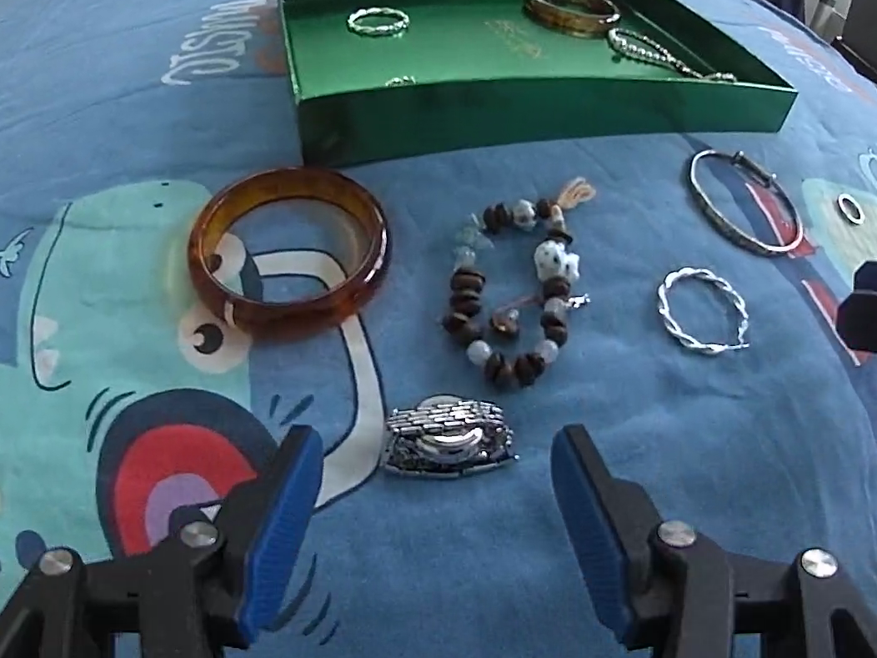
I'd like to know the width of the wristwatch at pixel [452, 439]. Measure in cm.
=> 2.2 centimetres.
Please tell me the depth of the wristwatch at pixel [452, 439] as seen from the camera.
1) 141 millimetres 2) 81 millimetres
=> 1
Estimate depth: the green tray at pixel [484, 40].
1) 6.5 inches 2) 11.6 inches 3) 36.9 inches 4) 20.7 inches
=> 2
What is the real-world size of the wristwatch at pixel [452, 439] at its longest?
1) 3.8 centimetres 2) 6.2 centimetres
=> 1
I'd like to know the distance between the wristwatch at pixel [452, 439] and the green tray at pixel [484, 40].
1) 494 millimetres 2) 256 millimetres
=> 2
